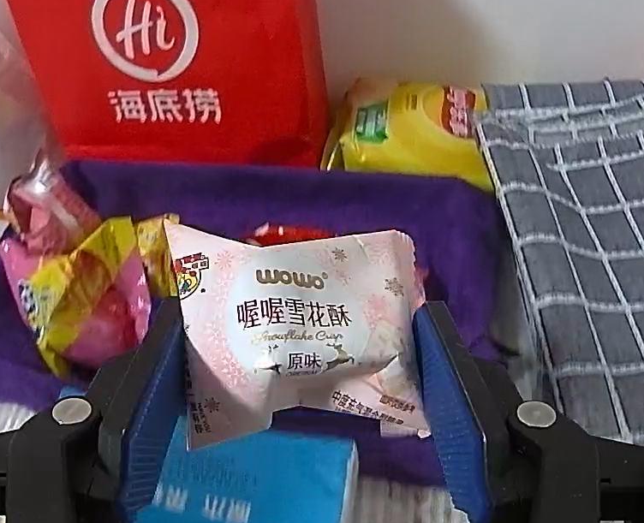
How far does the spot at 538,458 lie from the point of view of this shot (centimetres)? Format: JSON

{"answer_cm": 7.3}

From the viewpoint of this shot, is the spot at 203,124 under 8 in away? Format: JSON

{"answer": false}

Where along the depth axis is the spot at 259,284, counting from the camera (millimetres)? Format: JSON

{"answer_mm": 107}

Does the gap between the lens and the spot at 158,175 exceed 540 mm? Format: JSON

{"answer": false}

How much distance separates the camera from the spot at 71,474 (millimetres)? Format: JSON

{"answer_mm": 68}

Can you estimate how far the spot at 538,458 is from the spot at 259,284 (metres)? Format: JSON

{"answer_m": 0.063}

